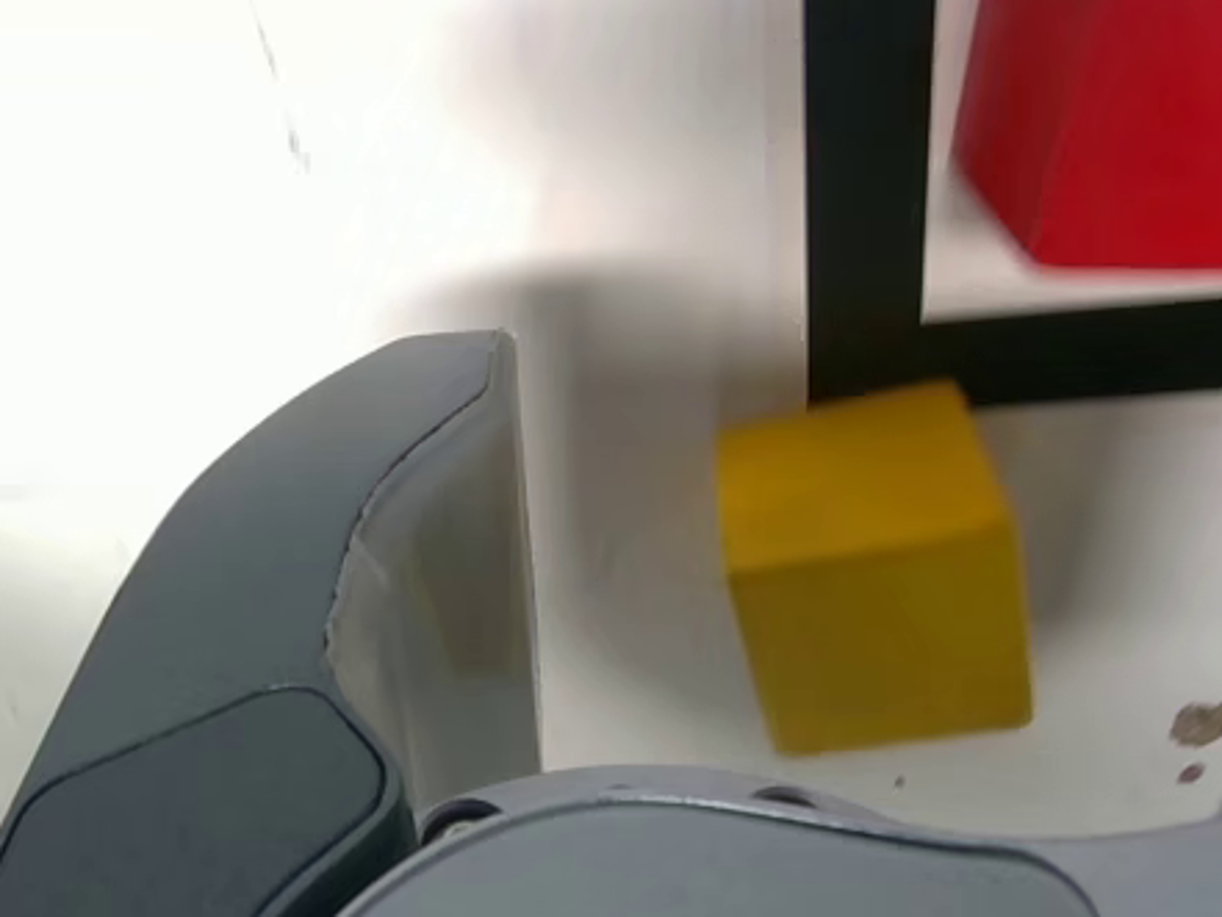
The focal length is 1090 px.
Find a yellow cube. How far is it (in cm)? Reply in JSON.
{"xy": [871, 566], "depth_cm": 15.3}
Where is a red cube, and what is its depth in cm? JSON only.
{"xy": [1190, 67], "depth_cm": 11.4}
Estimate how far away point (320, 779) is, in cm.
6.9
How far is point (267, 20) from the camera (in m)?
0.160
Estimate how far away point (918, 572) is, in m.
0.153
